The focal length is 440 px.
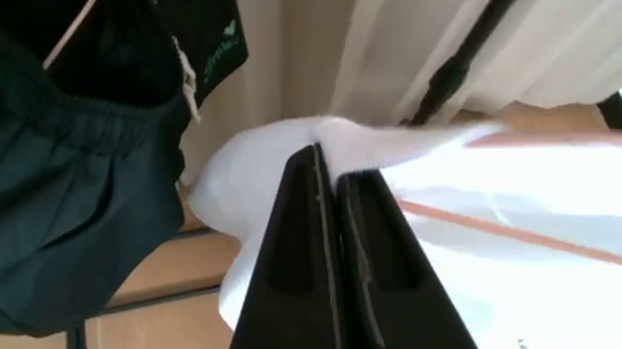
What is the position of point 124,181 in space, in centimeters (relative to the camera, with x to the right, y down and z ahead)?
(-13.1, 0.5, 29.7)

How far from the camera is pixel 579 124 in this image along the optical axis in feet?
4.563

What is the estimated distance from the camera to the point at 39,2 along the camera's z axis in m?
0.281

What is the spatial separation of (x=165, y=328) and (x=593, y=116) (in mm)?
1435

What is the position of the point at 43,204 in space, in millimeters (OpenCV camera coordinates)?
(-161, 18, 253)

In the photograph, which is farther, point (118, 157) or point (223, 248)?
point (223, 248)

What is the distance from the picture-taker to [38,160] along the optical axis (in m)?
0.250

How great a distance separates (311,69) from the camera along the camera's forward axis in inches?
34.92

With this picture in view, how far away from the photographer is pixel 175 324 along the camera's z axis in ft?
3.739

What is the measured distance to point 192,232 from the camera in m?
1.235

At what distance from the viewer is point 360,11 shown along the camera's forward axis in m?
0.748

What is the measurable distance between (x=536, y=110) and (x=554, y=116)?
6.2 cm

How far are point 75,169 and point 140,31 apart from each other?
115 millimetres

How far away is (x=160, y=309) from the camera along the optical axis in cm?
115.4

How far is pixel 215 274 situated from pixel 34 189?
0.986 m

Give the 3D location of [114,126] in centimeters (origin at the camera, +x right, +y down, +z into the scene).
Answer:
(-12.2, -3.0, 26.4)

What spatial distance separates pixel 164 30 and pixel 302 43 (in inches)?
20.85

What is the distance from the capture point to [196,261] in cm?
121.3

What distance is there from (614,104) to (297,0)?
1166mm

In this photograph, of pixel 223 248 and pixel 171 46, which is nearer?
pixel 171 46

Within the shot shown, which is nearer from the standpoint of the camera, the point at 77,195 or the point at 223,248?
the point at 77,195
